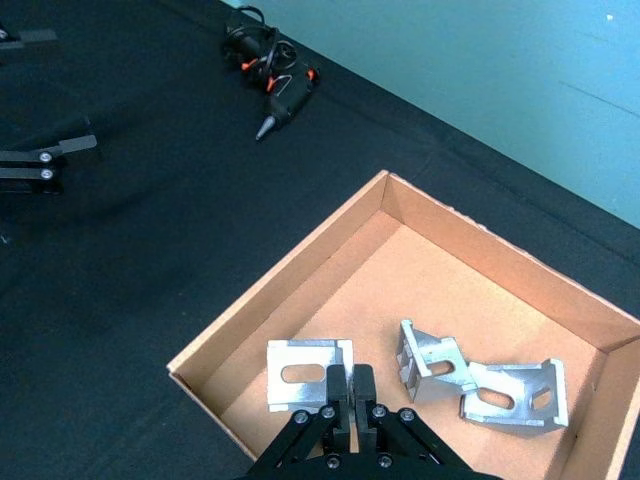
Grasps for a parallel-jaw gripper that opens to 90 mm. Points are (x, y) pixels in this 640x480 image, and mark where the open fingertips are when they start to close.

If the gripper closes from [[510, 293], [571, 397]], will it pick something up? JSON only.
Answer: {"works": false, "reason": "slips"}

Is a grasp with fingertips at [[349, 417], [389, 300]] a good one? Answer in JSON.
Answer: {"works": false, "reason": "slips"}

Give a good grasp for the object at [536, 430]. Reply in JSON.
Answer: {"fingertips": [[453, 432], [455, 322]]}

